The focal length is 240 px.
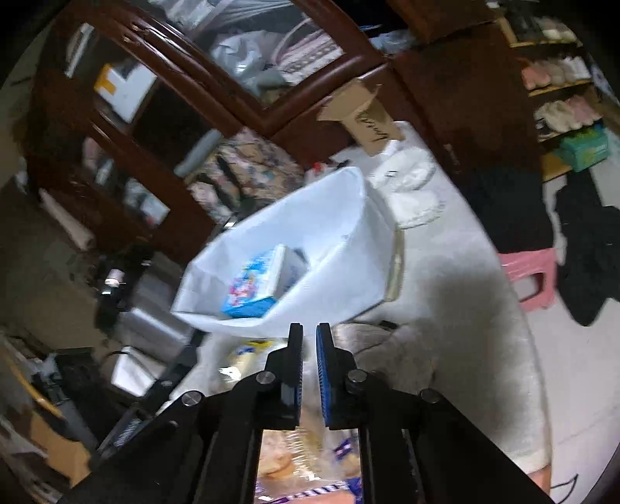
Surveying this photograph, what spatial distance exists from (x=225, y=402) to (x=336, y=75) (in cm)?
62.8

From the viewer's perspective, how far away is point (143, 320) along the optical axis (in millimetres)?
374

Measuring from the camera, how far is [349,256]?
18.0cm

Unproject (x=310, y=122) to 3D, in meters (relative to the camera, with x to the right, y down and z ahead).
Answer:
(0.012, -0.379, 0.529)

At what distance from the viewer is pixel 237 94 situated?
476 millimetres

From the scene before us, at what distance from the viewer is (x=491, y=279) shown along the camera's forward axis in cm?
16.3

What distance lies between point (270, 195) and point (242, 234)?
223mm

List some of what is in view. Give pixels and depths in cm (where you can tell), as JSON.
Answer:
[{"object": "white fabric bin", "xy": [349, 271], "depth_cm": 18.7}, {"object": "bagged round pastry", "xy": [279, 461], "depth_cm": 15.2}, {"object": "pink stool", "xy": [531, 271]}, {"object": "blue cartoon box", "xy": [252, 287], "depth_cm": 30.3}]

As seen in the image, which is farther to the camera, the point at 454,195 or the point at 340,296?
the point at 454,195

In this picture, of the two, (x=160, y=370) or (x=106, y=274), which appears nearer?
(x=106, y=274)

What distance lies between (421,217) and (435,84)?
43.6 cm

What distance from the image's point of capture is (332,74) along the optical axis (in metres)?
0.42

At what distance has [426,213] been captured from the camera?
243 mm

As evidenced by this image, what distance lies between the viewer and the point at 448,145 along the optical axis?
1.584 feet

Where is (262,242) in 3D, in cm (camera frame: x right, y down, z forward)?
(-6.4, -4.1, 35.0)

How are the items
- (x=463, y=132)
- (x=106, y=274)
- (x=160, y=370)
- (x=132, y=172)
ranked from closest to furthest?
(x=106, y=274)
(x=160, y=370)
(x=463, y=132)
(x=132, y=172)

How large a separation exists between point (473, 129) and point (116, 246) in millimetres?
1609

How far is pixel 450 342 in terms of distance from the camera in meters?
0.16
